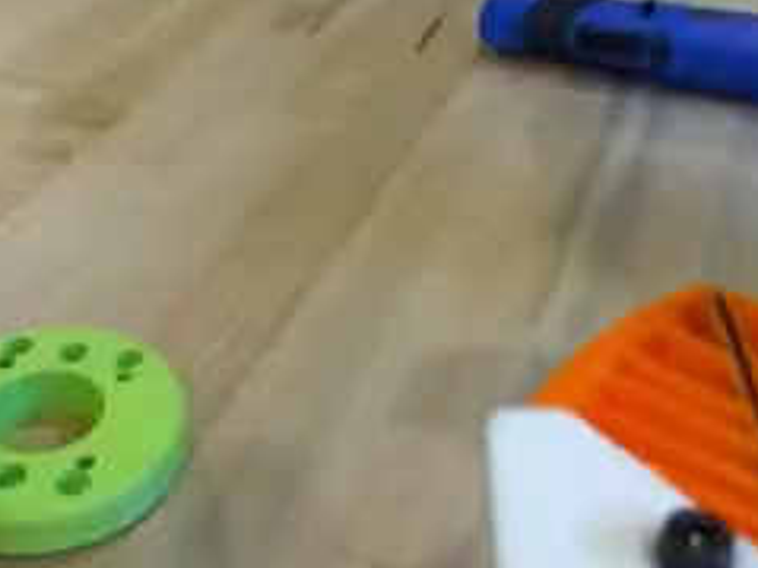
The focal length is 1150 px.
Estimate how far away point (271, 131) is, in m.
0.559
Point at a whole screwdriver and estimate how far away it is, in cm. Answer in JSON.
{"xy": [667, 46], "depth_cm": 60.6}
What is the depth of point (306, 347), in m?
0.432
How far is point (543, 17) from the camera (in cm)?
62.3
